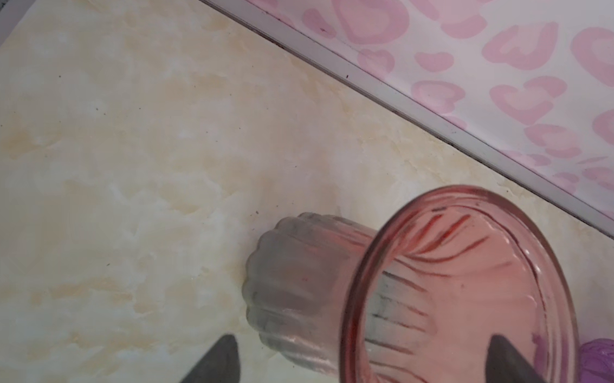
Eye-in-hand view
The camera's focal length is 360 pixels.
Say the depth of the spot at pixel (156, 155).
~30.4 cm

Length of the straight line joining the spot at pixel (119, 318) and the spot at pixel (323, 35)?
~28.1 cm

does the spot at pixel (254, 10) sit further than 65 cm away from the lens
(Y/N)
N

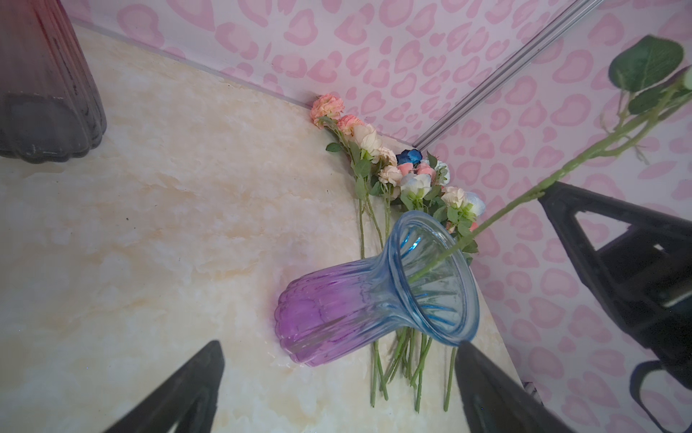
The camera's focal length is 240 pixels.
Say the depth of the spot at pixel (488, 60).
~64.8 cm

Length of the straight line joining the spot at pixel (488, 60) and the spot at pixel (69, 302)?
~90.7 cm

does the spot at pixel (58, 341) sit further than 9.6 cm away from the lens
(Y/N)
Y

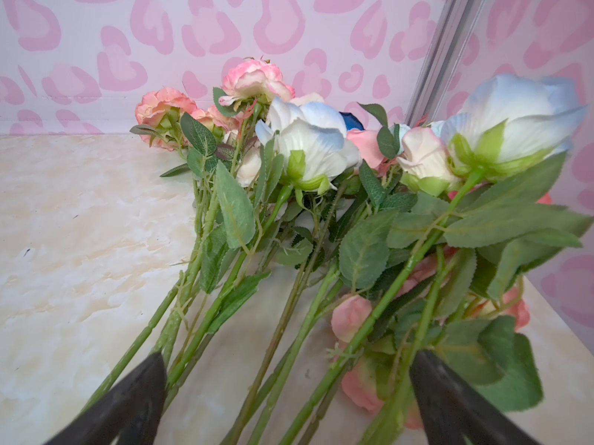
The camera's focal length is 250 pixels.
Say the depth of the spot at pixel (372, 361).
~14.9 cm

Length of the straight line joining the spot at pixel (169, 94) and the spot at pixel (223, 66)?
~10.3 cm

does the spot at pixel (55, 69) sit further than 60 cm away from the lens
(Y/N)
N

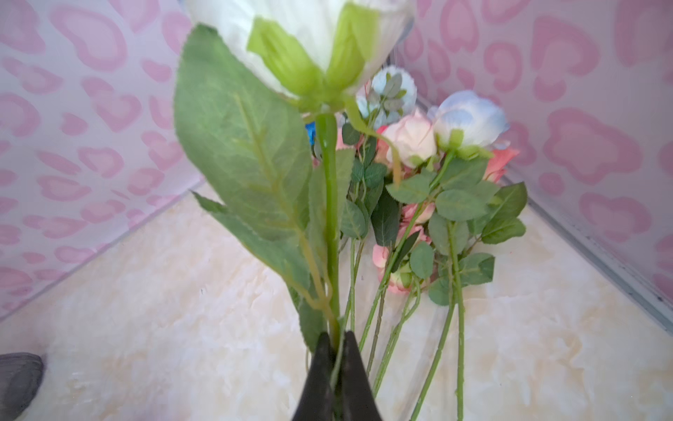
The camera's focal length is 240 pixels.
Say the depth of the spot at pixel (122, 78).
~35.6 cm

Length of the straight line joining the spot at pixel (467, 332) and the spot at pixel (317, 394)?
~25.7 cm

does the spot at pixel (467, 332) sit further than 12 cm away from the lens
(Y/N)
Y

